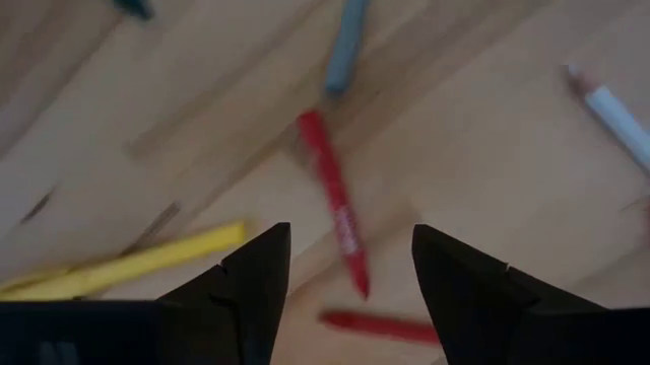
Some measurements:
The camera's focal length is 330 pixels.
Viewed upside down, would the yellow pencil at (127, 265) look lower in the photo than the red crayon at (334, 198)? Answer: No
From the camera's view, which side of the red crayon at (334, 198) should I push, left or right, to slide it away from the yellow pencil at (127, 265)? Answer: Left
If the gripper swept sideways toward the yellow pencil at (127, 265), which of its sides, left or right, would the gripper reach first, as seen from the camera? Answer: Right
